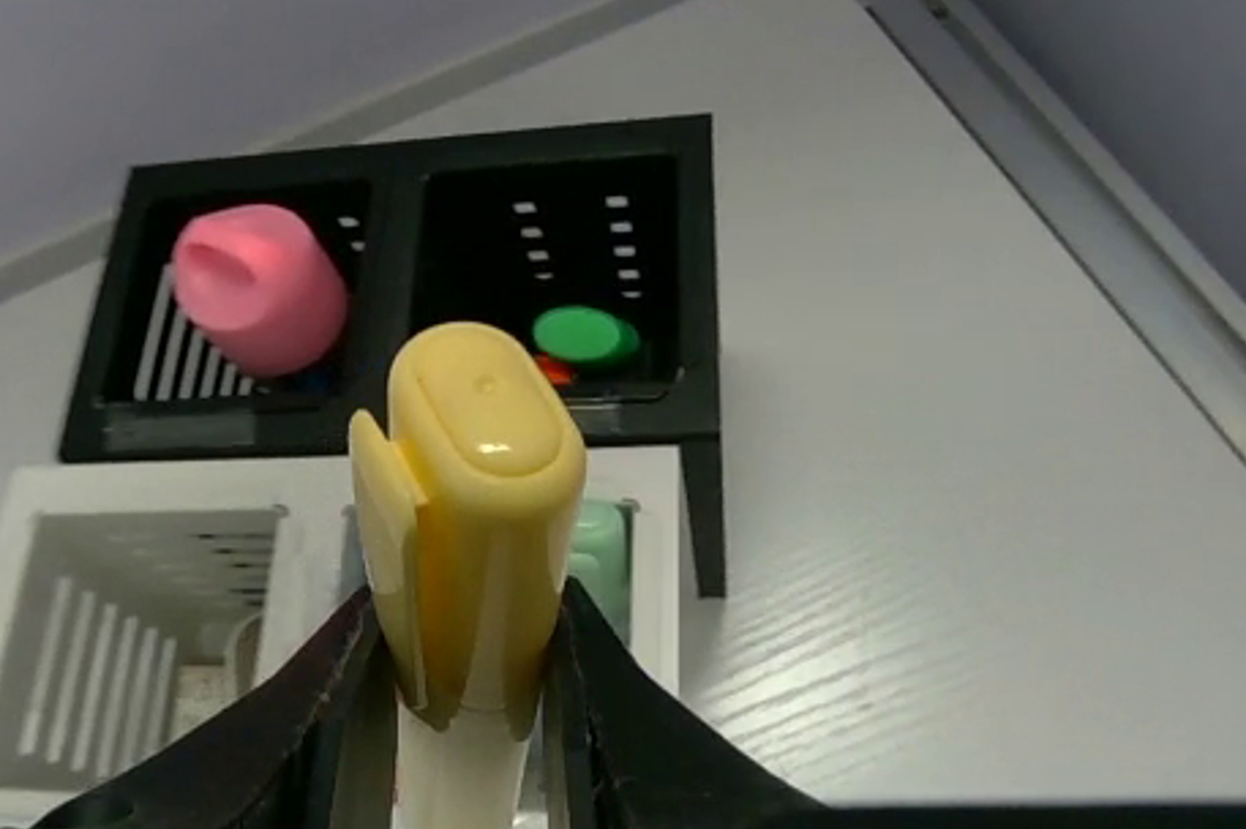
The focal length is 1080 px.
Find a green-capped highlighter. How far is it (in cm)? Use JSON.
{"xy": [579, 334], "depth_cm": 30.4}
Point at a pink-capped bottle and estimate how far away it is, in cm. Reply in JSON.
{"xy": [260, 276], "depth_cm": 29.6}
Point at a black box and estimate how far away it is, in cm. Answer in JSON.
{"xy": [710, 434], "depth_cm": 27.5}
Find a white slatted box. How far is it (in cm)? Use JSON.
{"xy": [96, 625], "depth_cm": 31.8}
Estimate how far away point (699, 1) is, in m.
0.525
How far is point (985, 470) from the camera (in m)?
0.393
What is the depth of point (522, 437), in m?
0.102
